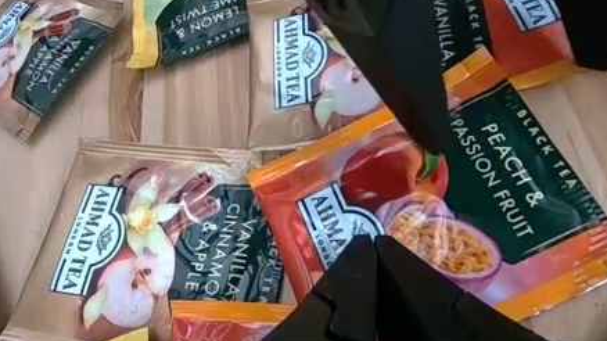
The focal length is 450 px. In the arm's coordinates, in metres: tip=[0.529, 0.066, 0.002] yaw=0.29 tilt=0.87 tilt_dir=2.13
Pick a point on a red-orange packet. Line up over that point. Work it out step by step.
Red-orange packet: at (489, 208)
Where the gripper would land: (384, 256)
Gap right in the image ≈ 0.027 m
Gap up in the image ≈ 0.010 m
Image right, in the arm's axes = (cos(yaw), sin(yaw)) = (cos(0.29), sin(0.29)) = (0.958, 0.286)
Image up, in the arm's axes = (-sin(yaw), cos(yaw)) = (-0.286, 0.958)
Move = gap right · image right + gap up · image up = 0.027 · (0.958, 0.286) + 0.010 · (-0.286, 0.958) = (0.023, 0.017) m
New position = tip + move = (0.529, 0.066) + (0.023, 0.017) = (0.552, 0.083) m
Distance to move = √(0.023² + 0.017²) = 0.029 m
Already lined up (within 0.02 m)? 0.029 ≥ 0.02, so no
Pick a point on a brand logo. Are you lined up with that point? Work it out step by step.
Brand logo: at (96, 237)
Where the gripper would land: (384, 256)
Gap right in the image ≈ -0.089 m
Gap up in the image ≈ 0.012 m
Image right, in the arm's axes = (cos(yaw), sin(yaw)) = (cos(0.29), sin(0.29)) = (0.958, 0.286)
Image up, in the arm's axes = (-sin(yaw), cos(yaw)) = (-0.286, 0.958)
Move = gap right · image right + gap up · image up = -0.089 · (0.958, 0.286) + 0.012 · (-0.286, 0.958) = (-0.089, -0.014) m
New position = tip + move = (0.529, 0.066) + (-0.089, -0.014) = (0.440, 0.052) m
Distance to move = √((-0.089)² + (-0.014)²) = 0.090 m
Lined up (within 0.02 m)? 0.090 ≥ 0.02, so no
